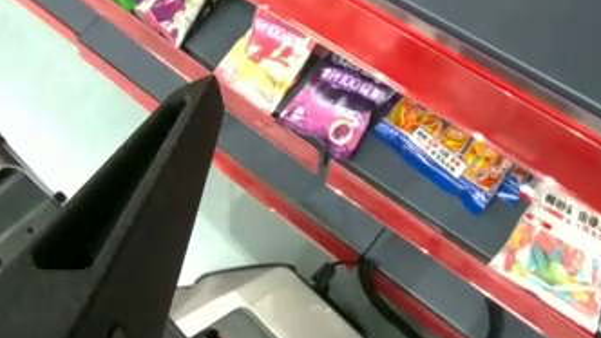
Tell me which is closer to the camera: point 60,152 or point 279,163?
point 279,163

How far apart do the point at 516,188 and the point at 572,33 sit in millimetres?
406

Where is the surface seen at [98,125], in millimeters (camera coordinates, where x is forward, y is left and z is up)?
(1459, 456, 104)

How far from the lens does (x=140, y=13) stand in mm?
882

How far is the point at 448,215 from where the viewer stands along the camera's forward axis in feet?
2.167

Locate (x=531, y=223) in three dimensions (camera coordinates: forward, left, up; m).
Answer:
(0.616, -0.247, -0.060)

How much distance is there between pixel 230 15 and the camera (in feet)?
2.791

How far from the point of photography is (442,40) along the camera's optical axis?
10.99 inches

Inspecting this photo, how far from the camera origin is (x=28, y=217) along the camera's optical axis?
1.622ft

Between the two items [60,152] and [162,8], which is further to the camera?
[60,152]

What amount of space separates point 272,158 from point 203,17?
391 millimetres

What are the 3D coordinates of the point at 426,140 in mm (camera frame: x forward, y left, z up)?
(670, -144, 32)

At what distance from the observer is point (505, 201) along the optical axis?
0.645m

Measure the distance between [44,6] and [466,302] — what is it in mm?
1227

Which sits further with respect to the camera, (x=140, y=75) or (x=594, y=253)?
(x=140, y=75)

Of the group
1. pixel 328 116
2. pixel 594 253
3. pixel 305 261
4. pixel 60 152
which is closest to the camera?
pixel 594 253

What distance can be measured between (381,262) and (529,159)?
0.813 metres

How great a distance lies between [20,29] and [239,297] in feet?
3.407

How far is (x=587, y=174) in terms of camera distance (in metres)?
0.255

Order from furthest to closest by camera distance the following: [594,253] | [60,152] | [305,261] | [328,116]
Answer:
[60,152] > [305,261] > [328,116] > [594,253]

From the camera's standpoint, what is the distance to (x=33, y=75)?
1.560m

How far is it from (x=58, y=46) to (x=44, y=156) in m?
0.289

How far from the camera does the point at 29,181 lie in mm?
495
